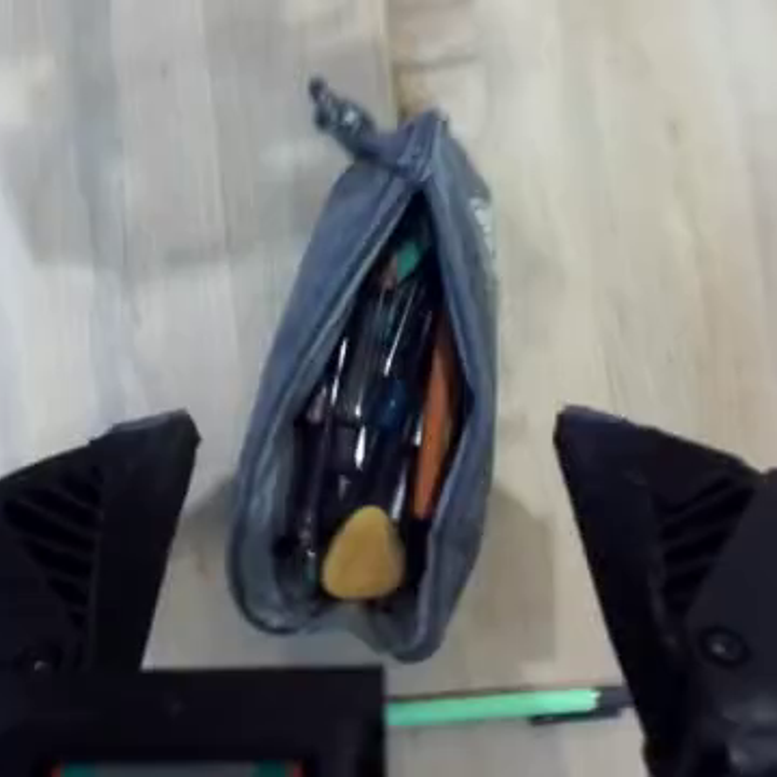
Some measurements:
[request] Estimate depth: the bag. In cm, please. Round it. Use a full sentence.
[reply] The range from the camera to the bag is 30 cm.
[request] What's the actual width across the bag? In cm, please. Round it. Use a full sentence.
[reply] The bag measures 9 cm across.
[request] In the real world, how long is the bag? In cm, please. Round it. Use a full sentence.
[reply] Lengthwise, the bag comes in at around 22 cm.
